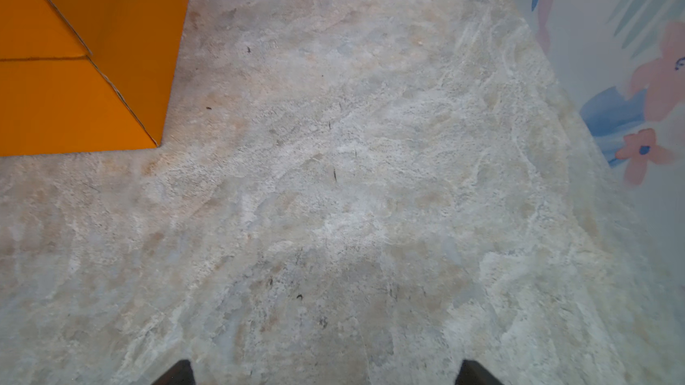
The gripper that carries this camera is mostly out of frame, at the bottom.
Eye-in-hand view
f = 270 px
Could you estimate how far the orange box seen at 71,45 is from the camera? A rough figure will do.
14 cm

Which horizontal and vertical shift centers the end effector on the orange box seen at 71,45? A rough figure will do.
14 cm to the left, 10 cm up

